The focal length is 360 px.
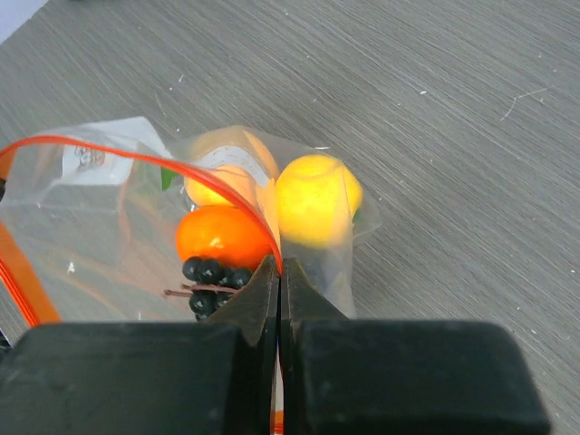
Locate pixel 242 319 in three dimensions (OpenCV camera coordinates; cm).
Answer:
(-1.0, 2.3, 8.3)

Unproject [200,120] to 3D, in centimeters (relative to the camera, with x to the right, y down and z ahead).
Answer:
(-9.4, -11.3, 39.7)

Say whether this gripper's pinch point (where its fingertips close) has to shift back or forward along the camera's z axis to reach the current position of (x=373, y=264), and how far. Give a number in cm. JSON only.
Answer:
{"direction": "forward", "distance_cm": 18.4}

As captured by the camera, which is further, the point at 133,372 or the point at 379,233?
the point at 379,233

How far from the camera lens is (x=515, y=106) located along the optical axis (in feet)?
1.142

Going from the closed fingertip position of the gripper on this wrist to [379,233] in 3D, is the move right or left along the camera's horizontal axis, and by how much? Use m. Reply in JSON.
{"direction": "right", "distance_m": 0.092}

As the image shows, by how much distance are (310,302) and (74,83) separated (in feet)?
1.555

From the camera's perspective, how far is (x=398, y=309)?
321 millimetres

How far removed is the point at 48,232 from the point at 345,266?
1.103 feet

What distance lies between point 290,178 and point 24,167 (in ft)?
1.131

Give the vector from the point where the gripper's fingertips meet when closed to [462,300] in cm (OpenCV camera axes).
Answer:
(16.0, 5.2, 16.5)

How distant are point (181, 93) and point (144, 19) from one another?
0.414ft

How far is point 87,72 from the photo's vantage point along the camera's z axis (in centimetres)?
43.7

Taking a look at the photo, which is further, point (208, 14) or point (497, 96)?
point (208, 14)

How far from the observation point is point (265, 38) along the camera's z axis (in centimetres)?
41.0

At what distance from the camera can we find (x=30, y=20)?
472mm

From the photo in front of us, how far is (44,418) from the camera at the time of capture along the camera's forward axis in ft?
0.097

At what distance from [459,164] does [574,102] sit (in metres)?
0.125

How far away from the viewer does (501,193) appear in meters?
0.331

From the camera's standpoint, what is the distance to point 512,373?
3.2 cm

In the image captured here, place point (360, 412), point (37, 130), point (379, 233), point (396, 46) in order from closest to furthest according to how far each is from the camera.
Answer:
point (360, 412) < point (379, 233) < point (396, 46) < point (37, 130)

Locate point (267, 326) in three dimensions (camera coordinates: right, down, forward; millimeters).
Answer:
(-4, 24, 80)

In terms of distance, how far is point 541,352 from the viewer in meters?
0.296

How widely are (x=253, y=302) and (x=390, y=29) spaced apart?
15.56 inches

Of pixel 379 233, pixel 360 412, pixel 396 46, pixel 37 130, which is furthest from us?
pixel 37 130

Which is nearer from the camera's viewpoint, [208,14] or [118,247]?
[118,247]

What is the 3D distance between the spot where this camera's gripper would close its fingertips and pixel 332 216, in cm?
16.3
